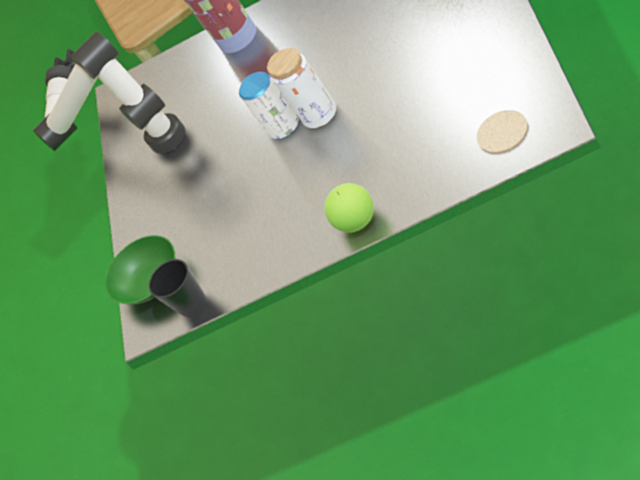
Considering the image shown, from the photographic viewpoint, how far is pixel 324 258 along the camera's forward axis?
7.449ft

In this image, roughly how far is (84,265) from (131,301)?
48.72 inches

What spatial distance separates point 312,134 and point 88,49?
1.453 feet

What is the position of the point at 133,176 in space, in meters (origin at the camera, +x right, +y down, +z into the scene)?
(-0.366, -0.124, 2.624)

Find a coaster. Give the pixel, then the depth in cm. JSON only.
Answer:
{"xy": [502, 131], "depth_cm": 225.0}

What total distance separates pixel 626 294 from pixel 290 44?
86.7 centimetres

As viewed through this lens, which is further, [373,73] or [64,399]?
[64,399]

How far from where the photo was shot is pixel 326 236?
2298 millimetres

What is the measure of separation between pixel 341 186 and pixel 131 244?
0.44 m

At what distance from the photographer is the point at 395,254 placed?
10.259ft

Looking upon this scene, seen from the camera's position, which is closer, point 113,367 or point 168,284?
point 168,284

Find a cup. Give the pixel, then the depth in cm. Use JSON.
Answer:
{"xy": [177, 288], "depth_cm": 234.9}

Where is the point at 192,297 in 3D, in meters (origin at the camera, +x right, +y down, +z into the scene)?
(-0.219, 0.099, 2.296)

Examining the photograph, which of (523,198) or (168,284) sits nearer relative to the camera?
(168,284)

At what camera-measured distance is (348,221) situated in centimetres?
222.4

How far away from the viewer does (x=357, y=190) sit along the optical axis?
2232mm

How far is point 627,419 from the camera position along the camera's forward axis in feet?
8.58

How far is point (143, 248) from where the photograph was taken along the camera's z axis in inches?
96.57

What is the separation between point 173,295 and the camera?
226.5 centimetres
